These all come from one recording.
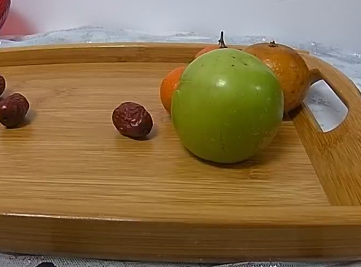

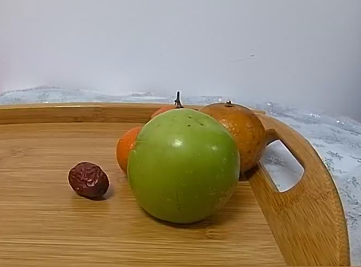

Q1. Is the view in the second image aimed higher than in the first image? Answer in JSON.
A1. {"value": "yes"}

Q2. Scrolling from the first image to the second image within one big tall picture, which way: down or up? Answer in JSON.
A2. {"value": "up"}

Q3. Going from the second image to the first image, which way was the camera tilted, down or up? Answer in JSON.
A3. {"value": "down"}

